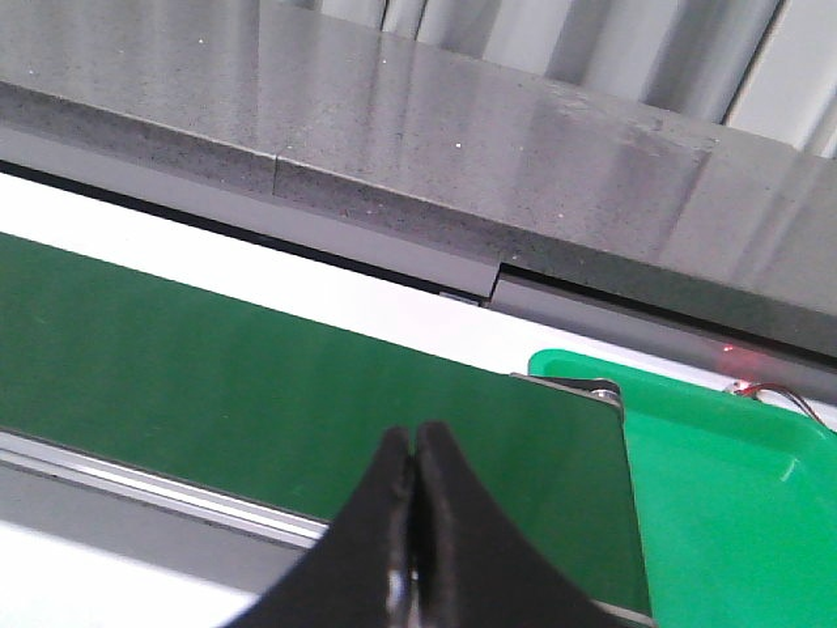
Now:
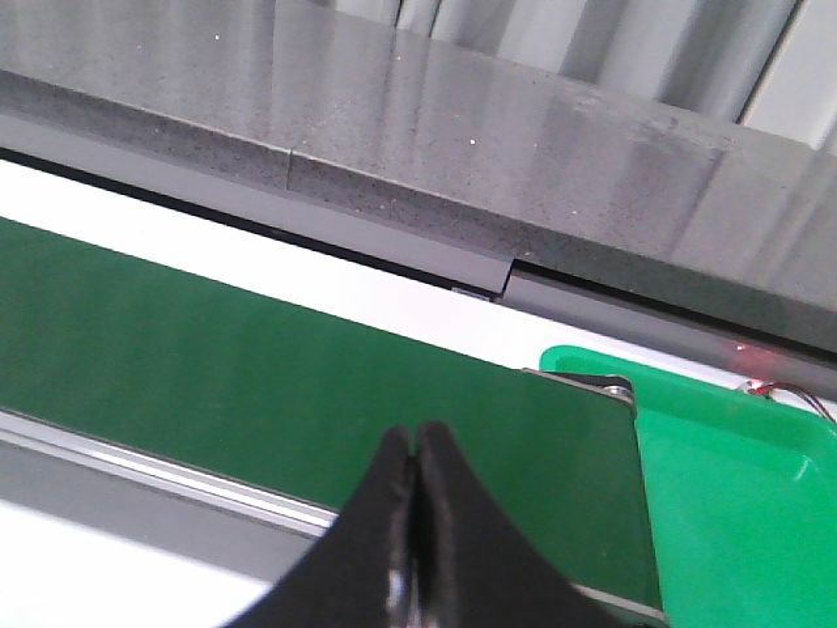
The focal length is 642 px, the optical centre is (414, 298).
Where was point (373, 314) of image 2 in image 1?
[362, 320]
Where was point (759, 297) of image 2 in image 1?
[744, 299]
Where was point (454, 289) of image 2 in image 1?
[442, 294]
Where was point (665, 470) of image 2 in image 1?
[653, 472]
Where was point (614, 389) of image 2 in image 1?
[601, 392]
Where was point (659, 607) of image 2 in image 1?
[649, 614]
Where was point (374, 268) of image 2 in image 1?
[363, 274]
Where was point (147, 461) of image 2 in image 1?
[137, 475]
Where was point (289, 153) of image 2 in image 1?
[275, 159]
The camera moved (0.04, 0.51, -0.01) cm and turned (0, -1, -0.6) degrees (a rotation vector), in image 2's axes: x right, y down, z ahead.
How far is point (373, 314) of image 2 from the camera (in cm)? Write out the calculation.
Match in image 1: (362, 320)
Lens distortion: small
Without the rotation = (362, 320) rotated by (0, 1, 0.6) degrees = (373, 319)
Shift in y = 319 - 314 = 5 px, too small to triangulate
Depth ≈ 56.0 cm
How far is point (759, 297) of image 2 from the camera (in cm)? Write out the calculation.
Match in image 1: (744, 299)
Lens distortion: small
Without the rotation = (744, 299) rotated by (0, 1, 0.6) degrees = (758, 303)
Shift in y = 303 - 297 = 6 px, too small to triangulate
Depth ≈ 56.2 cm
